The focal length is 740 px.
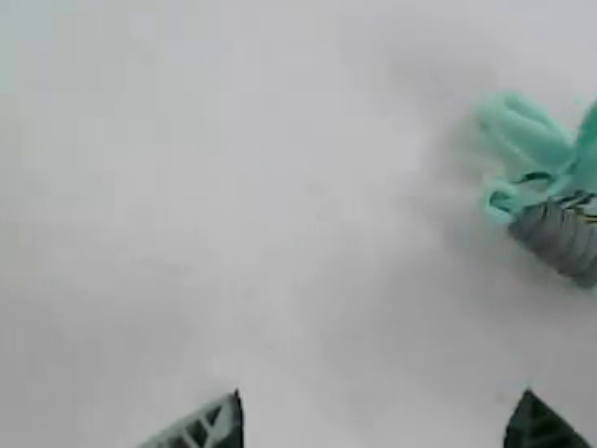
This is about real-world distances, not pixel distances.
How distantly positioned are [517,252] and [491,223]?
14 millimetres

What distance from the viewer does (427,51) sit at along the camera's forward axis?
0.289 m

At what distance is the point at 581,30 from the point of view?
28.1 cm

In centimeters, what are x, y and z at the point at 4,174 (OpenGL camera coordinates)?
(-11.6, 1.9, -29.2)

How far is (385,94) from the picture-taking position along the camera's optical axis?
0.941ft

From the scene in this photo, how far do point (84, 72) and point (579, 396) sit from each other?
22.4cm

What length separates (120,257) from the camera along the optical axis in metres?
0.278

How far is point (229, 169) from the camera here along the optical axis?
0.935 feet

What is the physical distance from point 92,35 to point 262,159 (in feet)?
0.303

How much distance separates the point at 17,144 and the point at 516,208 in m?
0.193

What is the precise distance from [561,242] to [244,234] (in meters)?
0.111

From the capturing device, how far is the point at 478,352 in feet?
0.815

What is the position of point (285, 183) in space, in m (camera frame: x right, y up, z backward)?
(-0.005, 0.015, -0.280)

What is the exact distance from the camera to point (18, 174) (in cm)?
29.2

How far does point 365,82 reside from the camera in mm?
289

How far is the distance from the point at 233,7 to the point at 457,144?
0.109m

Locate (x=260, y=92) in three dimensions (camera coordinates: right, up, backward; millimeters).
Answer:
(-15, 52, -295)

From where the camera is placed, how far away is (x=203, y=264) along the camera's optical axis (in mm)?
273
